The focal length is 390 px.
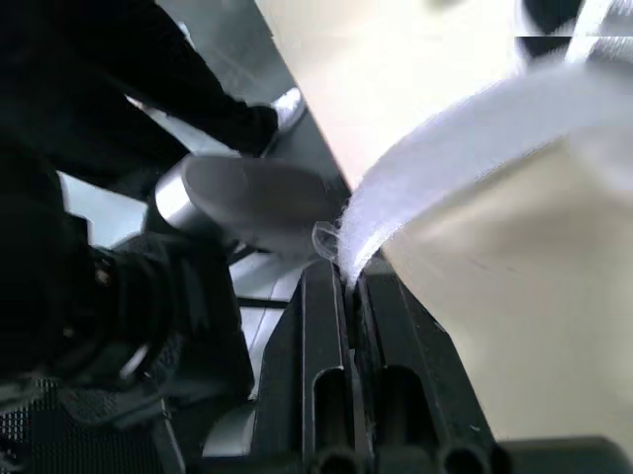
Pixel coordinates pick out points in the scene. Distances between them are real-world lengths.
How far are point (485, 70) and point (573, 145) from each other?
1.84 inches

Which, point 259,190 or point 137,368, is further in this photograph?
point 259,190

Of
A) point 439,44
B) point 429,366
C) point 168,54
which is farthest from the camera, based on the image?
point 168,54

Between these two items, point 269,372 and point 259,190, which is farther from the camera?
point 259,190

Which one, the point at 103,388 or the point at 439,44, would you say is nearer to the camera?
the point at 439,44

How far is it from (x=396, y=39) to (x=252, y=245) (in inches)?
10.00

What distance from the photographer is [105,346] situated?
0.210 m

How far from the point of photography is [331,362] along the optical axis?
0.063 meters

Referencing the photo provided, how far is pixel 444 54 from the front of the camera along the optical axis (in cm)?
16.1

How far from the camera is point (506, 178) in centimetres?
13.1

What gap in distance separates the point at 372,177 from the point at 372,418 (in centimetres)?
4.6

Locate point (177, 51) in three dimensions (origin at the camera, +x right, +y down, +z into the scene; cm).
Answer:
(-29.8, -39.6, 81.1)

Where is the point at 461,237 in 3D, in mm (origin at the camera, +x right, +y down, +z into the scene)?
(48, -1, 130)

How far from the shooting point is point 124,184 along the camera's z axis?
81.7 cm

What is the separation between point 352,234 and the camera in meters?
0.081

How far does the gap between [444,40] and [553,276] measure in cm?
10.8

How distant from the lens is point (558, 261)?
0.383ft

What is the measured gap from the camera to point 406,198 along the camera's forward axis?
71 mm

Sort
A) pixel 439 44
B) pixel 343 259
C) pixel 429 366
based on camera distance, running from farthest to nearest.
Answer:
1. pixel 439 44
2. pixel 343 259
3. pixel 429 366

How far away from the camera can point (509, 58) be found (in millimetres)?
146

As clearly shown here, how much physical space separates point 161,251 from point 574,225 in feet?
0.806

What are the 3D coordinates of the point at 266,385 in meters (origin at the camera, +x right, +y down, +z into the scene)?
(-0.008, 0.023, 0.061)

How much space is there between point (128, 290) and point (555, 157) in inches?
8.81
